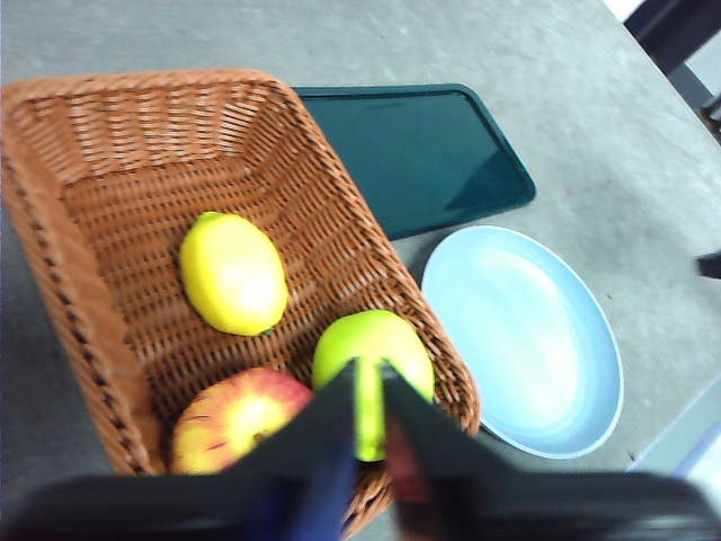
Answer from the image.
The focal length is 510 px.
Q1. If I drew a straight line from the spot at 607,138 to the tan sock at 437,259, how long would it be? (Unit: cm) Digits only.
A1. not in the image

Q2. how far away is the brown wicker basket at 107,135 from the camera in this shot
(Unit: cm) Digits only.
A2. 32.4

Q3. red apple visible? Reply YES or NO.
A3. YES

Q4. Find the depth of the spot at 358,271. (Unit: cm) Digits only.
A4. 34.4

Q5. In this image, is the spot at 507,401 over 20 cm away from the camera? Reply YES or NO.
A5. YES

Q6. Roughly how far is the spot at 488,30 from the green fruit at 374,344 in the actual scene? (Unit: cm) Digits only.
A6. 55.1

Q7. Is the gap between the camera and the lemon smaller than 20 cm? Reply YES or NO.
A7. NO

